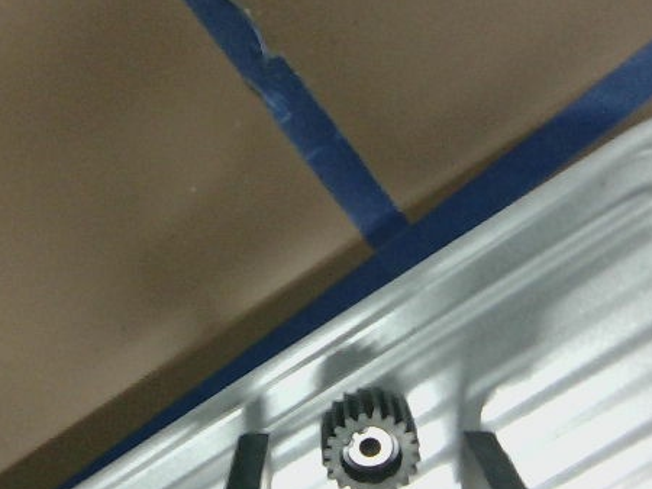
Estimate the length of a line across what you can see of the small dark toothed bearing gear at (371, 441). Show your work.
Real size ~ 2.0 cm
Opposite edges: (322, 441), (418, 441)
Size in pixels = 418 - 322 = 96 px
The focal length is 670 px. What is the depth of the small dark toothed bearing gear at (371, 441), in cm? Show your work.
Distance = focal length * real size / size in pixels = 670 * 2.0 / 96 = 14.0 cm
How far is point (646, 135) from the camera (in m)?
0.131
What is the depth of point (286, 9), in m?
0.143
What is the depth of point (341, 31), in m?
0.143
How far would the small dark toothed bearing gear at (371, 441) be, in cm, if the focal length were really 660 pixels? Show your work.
Distance = focal length * real size / size in pixels = 660 * 2.0 / 96 = 13.8 cm
